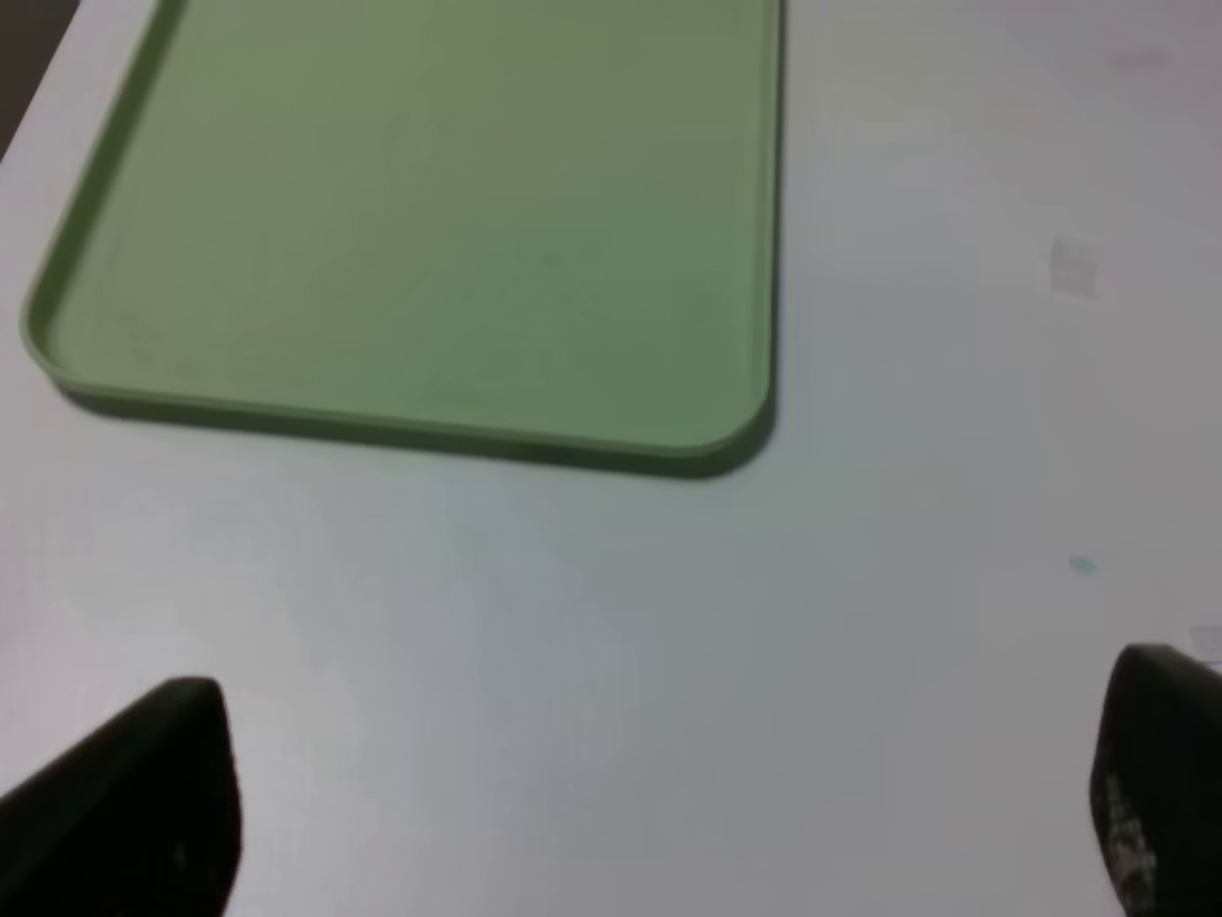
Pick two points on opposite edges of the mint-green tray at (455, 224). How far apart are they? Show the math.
Actual size ~ 26.8 cm
Edges: (66, 220), (772, 237)
Size in the image = sqrt((772 - 66)**2 + (237 - 220)**2) = 706 px
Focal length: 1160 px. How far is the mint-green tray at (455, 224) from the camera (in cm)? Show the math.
Distance = focal length * actual size / size in the image = 1160 * 26.8 / 706 = 44.0 cm
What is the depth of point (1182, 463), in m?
0.420
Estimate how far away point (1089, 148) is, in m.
0.499
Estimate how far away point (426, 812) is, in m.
0.340
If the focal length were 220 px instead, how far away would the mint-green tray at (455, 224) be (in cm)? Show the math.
Distance = focal length * actual size / size in the image = 220 * 26.8 / 706 = 8.4 cm
